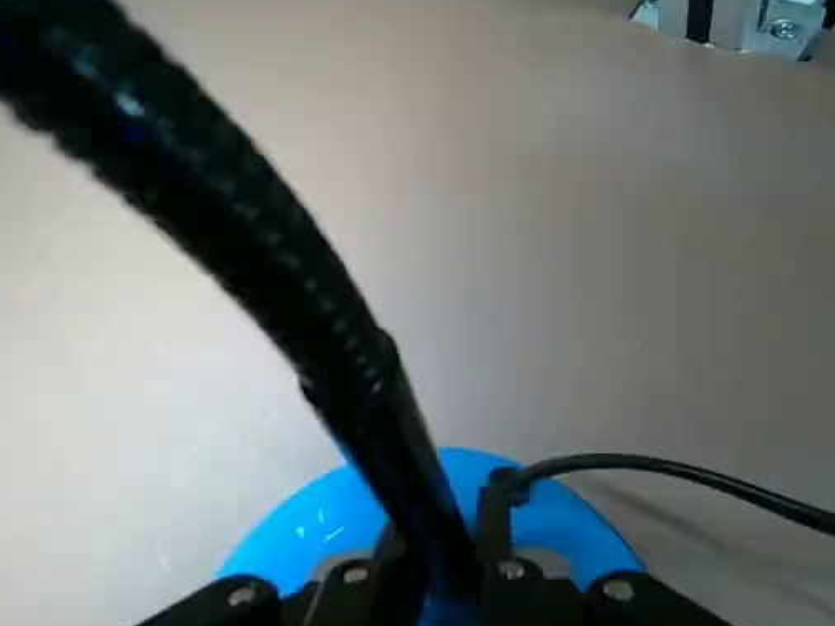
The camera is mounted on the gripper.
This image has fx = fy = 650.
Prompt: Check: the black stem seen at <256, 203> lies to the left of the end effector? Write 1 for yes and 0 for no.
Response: 1

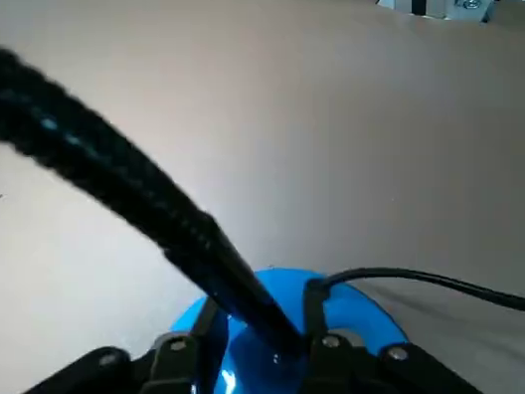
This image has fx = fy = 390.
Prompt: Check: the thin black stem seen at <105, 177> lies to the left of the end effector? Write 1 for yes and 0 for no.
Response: 1

